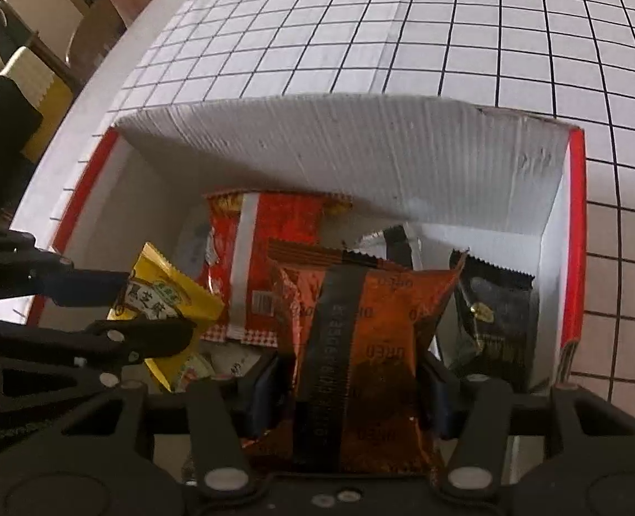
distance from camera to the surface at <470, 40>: 13 inches
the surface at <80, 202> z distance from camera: 9 inches
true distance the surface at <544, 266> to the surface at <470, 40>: 9 inches
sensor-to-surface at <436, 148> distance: 8 inches
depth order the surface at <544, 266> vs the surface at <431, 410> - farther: the surface at <544, 266>
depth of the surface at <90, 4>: 100 inches
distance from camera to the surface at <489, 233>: 10 inches
